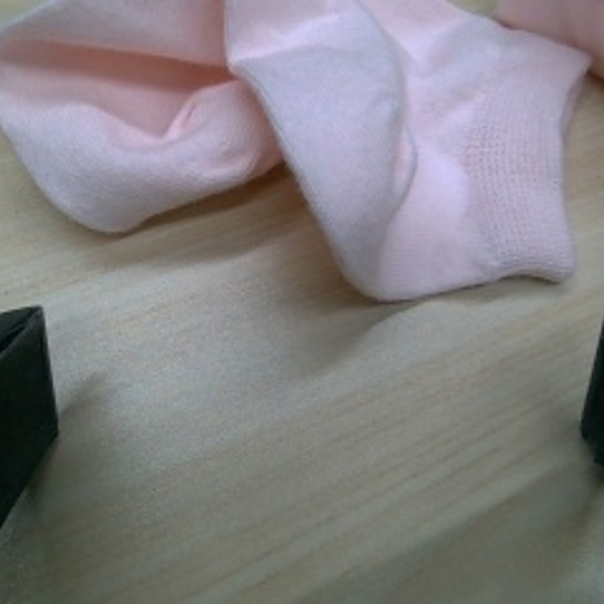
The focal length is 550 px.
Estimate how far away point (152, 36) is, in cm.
10.3
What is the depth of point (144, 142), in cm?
10.4
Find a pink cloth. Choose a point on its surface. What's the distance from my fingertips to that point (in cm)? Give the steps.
Where the fingertips would meet: at (316, 338), depth ≈ 11.4 cm
Pink cloth: at (426, 174), depth ≈ 11.1 cm
Ahead = object depth - fingertip depth = 11.1 - 11.4 = -0.3 cm
Right of the fingertips ≈ 2.2 cm
Down from the fingertips ≈ -3.3 cm
Total distance = √(ahead² + right² + down²) = √((-0.3)² + 2.2² + (-3.3)²) = 4.0 cm
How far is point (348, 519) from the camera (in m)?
0.089
